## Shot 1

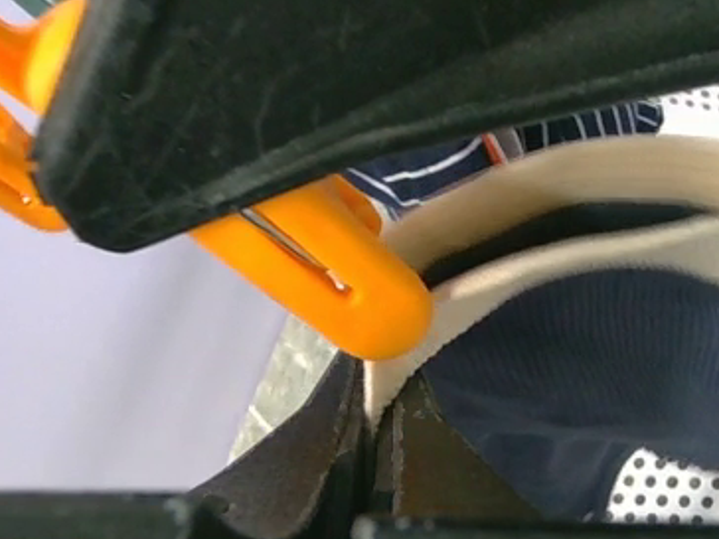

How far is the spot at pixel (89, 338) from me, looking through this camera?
495 mm
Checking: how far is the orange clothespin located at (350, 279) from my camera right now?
99 mm
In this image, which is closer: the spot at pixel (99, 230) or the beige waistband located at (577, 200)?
the spot at pixel (99, 230)
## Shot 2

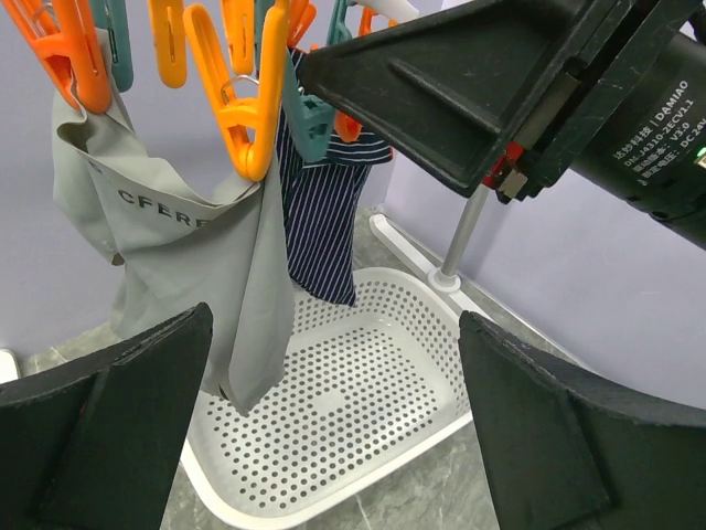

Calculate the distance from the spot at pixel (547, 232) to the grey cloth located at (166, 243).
627 mm
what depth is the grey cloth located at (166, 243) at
185 mm
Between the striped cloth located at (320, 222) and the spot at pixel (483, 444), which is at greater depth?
the striped cloth located at (320, 222)
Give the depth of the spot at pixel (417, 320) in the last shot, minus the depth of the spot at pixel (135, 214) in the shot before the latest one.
529 mm
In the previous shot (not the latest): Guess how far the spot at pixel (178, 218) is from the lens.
83 mm
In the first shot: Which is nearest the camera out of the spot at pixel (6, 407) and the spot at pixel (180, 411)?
the spot at pixel (6, 407)
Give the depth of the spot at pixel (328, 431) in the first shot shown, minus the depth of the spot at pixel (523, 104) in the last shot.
-34 mm
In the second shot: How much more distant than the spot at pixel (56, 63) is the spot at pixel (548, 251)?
528 mm
